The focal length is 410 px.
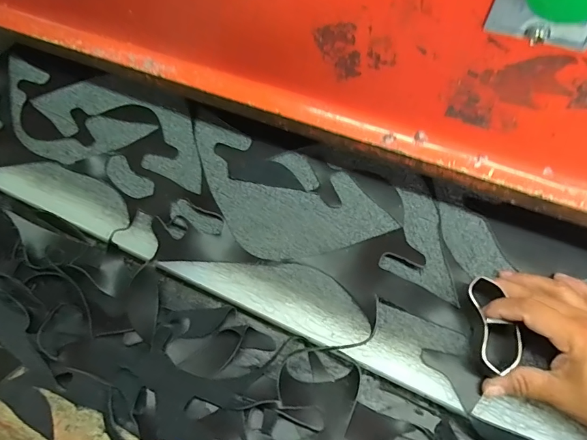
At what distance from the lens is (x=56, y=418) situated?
1.258ft

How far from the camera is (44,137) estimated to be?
1.589 feet

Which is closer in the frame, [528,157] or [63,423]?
[528,157]

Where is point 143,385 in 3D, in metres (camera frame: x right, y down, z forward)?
(-0.143, 0.158, 0.390)

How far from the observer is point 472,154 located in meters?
0.365

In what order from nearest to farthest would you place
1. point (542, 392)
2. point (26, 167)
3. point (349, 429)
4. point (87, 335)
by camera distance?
1. point (542, 392)
2. point (349, 429)
3. point (87, 335)
4. point (26, 167)

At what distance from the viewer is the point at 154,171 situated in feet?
1.530

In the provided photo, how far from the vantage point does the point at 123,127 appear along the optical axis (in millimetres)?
492

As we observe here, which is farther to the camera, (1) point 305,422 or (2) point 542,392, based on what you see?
(1) point 305,422

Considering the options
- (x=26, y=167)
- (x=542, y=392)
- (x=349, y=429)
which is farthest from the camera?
(x=26, y=167)

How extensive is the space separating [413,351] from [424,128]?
20.0 centimetres

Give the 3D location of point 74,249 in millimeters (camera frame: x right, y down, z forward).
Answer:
(-247, 34, 455)

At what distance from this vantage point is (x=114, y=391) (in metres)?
0.380

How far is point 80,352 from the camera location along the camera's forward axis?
39.7cm

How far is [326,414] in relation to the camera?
375 mm

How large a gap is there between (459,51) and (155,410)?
1.292 ft

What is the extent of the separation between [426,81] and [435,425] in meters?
0.300

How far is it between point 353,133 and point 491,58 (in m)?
0.135

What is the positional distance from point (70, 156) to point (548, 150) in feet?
1.608

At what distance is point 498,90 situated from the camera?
0.301 metres

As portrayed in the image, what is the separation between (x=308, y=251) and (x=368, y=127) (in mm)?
136

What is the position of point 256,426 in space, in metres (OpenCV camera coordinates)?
(-0.035, 0.193, 0.388)
